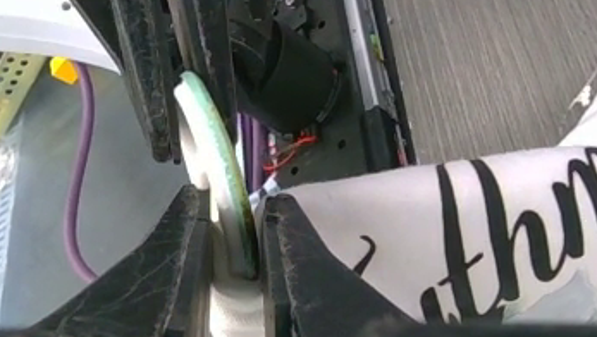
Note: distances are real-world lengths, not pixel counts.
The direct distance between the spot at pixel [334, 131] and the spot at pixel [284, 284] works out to 38 cm.
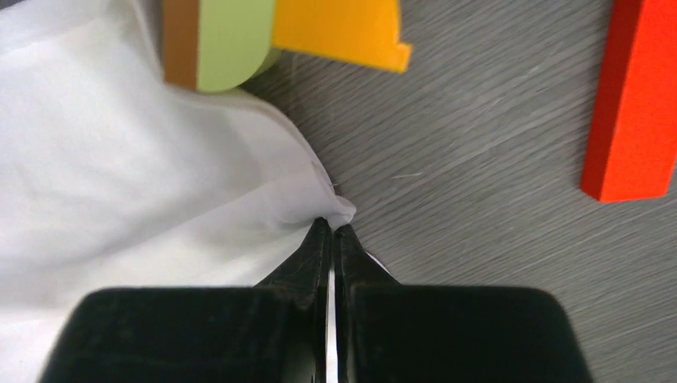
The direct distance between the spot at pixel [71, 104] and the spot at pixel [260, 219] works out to 8 cm.
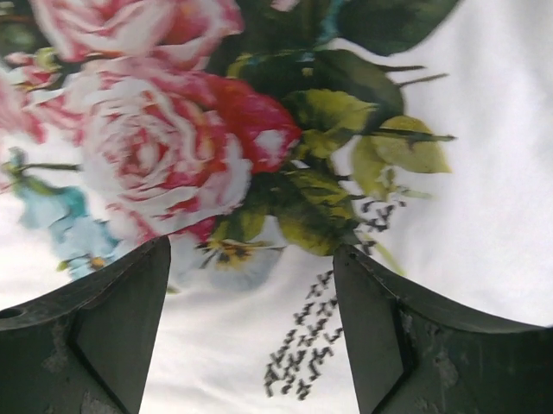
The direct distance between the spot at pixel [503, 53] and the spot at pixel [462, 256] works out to 8 cm.
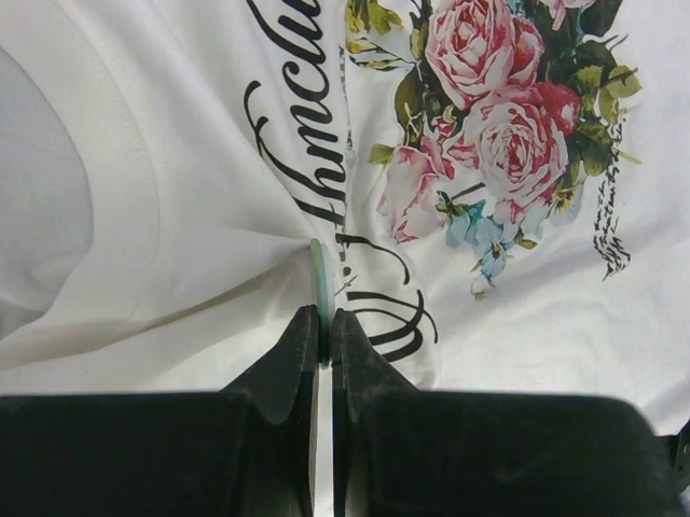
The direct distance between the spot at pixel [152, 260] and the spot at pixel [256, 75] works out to 8 cm.
